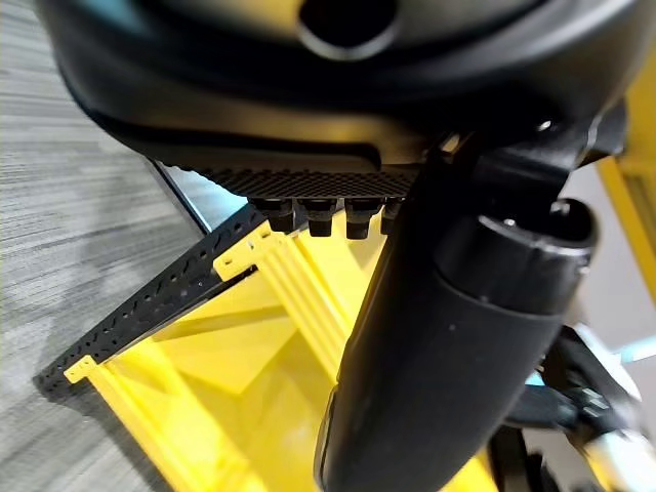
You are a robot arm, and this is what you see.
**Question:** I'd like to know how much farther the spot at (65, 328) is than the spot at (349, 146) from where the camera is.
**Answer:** ~58.8 centimetres.

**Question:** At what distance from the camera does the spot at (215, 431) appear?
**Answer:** ~59.6 centimetres.

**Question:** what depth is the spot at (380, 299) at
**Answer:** ~7.4 centimetres.

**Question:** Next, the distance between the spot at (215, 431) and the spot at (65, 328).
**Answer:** ~38.1 centimetres.

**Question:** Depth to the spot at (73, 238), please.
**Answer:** ~73.0 centimetres.

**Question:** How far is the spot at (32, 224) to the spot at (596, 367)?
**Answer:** ~100.2 centimetres.

